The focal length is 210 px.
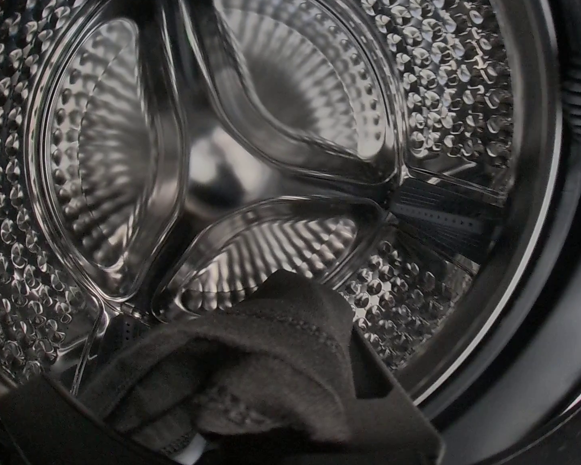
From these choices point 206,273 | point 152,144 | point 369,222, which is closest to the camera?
point 152,144

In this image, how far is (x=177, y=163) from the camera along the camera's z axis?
183mm

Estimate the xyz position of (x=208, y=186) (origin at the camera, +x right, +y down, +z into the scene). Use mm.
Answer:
(-81, -43, 199)

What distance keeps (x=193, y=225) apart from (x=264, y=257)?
10.9 cm

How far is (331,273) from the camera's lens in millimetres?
337

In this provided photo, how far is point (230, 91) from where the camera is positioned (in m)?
0.175

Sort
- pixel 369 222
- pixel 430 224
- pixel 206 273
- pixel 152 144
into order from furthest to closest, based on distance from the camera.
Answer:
1. pixel 369 222
2. pixel 206 273
3. pixel 430 224
4. pixel 152 144

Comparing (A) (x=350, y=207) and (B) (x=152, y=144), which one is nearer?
(B) (x=152, y=144)

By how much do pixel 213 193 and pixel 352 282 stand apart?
241 mm

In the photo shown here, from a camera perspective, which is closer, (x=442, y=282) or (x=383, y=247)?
(x=442, y=282)

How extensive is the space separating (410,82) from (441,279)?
0.868ft

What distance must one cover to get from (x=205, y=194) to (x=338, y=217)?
7.33 inches

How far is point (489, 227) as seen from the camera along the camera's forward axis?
14.0 centimetres

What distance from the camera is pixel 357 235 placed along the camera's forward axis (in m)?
0.335

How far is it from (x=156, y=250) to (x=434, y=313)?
33.3 centimetres

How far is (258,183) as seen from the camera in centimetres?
21.8

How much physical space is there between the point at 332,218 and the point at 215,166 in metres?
0.177

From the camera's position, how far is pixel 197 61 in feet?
0.511

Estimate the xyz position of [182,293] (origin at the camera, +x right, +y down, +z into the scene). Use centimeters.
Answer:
(-14.9, 8.5, 27.3)

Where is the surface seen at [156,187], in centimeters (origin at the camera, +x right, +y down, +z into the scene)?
(-13.5, -4.2, 19.1)

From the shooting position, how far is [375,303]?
0.279 metres

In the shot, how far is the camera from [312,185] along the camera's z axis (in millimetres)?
251

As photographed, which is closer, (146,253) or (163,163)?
(163,163)
